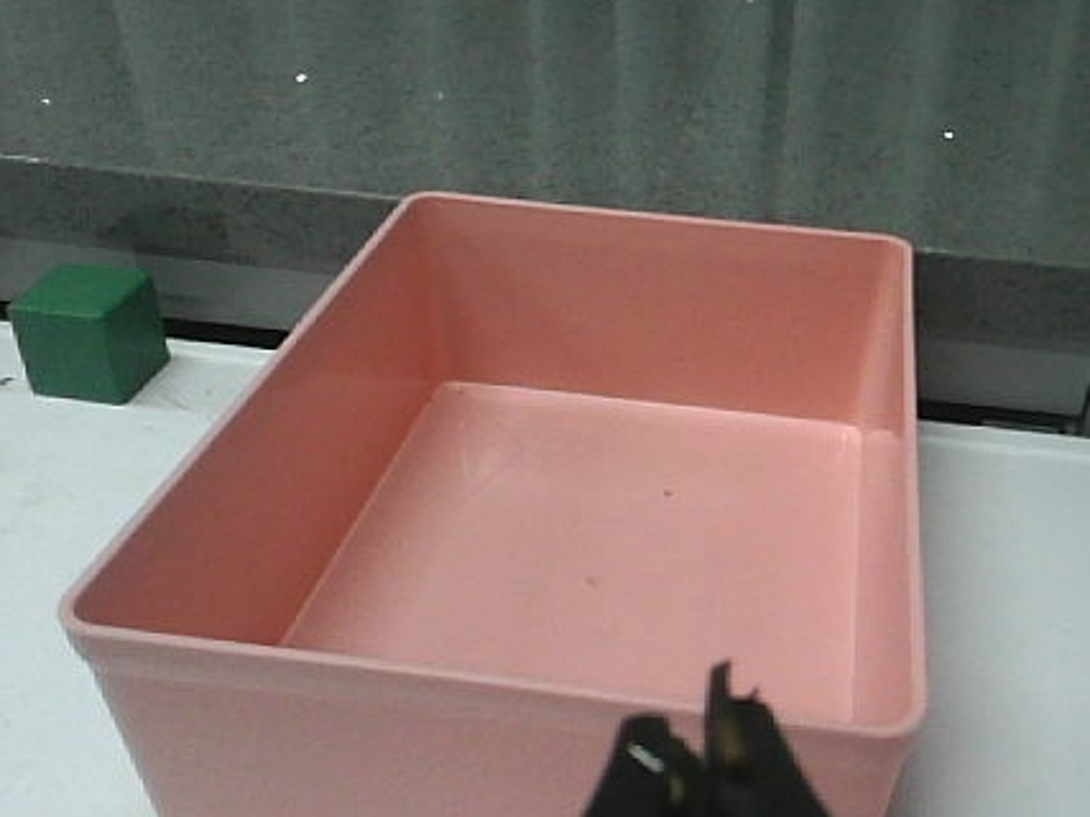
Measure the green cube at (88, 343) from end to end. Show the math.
Physical span ≈ 6.6 cm
Opposite edges: (88, 266), (88, 399)
Span in pixels = 399 − 266 = 133 px
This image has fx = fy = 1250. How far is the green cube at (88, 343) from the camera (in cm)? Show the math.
Distance = focal length × physical span / span in pixels = 1250 × 6.6 / 133 = 62.0 cm
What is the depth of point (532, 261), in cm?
60.1
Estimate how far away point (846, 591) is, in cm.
52.3
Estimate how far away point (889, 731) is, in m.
0.323
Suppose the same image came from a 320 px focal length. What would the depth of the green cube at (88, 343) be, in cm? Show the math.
Distance = focal length × physical span / span in pixels = 320 × 6.6 / 133 = 15.9 cm
